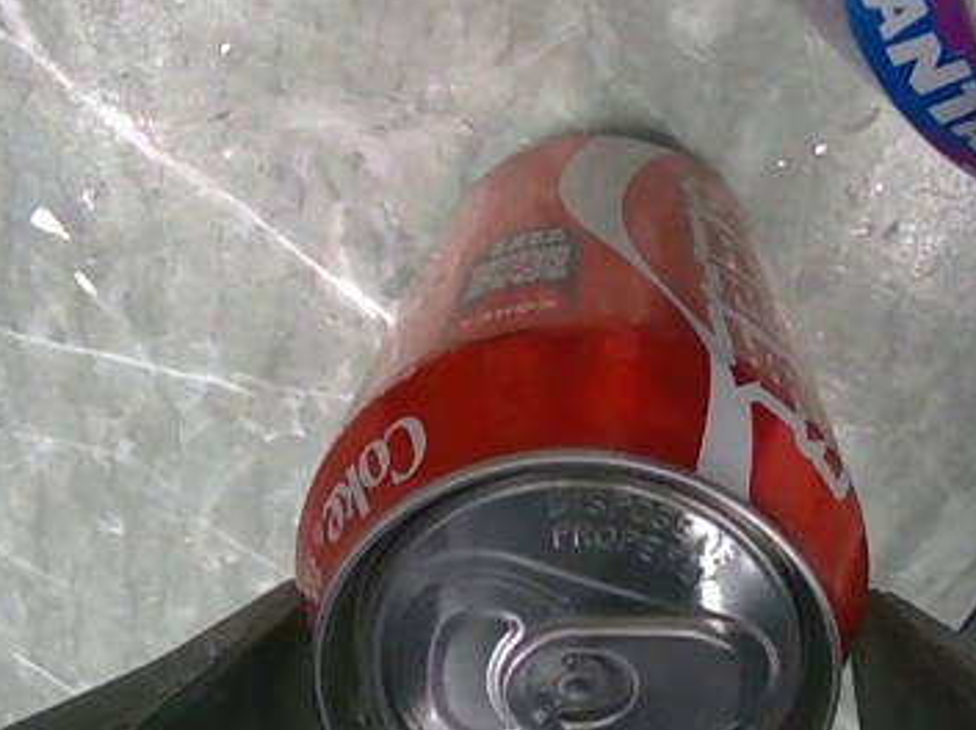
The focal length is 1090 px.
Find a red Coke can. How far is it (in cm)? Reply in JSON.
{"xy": [606, 438], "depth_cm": 10.1}
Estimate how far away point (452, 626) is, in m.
0.11
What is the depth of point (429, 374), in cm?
11.0
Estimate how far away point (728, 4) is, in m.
0.18
